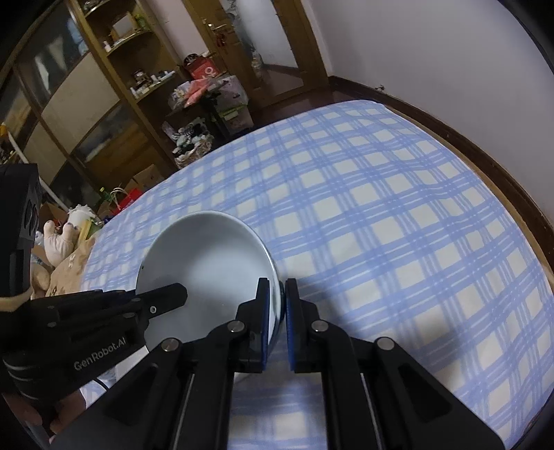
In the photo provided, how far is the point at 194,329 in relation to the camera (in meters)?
0.148

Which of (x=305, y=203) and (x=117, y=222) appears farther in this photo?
(x=117, y=222)

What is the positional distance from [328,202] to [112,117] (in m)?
1.633

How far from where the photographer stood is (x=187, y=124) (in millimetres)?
1373

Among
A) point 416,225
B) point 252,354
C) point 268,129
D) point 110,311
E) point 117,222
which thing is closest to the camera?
point 252,354

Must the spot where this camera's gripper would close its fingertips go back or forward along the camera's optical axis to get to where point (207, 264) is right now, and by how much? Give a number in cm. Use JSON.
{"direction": "forward", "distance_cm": 2.8}

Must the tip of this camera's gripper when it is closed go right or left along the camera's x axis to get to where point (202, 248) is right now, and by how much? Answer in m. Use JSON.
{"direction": "left", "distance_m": 0.057}

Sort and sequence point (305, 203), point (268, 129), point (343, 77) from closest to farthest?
1. point (305, 203)
2. point (268, 129)
3. point (343, 77)

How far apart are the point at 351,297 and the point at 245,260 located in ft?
0.340

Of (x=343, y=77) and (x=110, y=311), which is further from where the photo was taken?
(x=343, y=77)

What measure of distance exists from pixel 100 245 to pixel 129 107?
1038 millimetres

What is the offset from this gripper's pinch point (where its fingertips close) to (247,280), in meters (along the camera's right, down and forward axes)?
(-0.021, 0.000, 0.019)

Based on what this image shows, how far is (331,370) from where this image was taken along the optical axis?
0.174 feet

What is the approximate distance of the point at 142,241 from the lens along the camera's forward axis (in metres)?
0.361

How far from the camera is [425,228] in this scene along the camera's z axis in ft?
0.611

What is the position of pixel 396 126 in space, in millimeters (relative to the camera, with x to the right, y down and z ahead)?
(220, -187, 311)

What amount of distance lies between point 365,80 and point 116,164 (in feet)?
6.615

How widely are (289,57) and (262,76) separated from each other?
1.068 ft

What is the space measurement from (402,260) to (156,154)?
1564mm

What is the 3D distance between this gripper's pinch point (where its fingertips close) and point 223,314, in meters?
0.055

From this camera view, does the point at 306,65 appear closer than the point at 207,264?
No

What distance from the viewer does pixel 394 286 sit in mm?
168

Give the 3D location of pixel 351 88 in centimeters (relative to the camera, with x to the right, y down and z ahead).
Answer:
(65.6, -122.0, 146.6)

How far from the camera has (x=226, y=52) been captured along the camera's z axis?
1295 millimetres

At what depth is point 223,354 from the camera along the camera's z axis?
61 mm

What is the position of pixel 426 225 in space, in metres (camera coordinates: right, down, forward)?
(0.161, -0.004, 0.188)

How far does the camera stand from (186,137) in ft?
4.026
